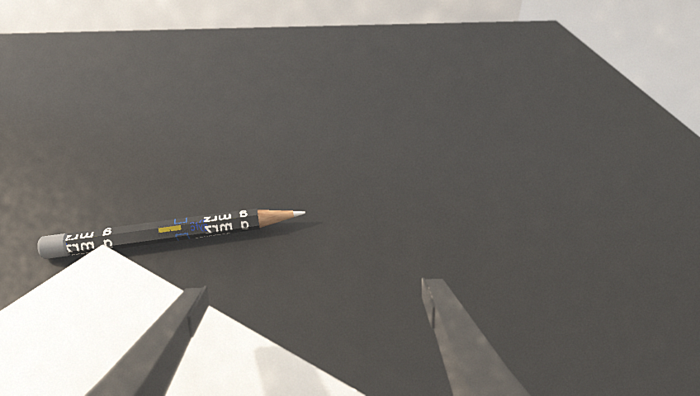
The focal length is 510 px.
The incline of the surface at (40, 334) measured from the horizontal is 0 degrees.
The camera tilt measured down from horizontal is 37 degrees.
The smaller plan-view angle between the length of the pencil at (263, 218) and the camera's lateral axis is 12 degrees.
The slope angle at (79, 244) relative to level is 60 degrees.
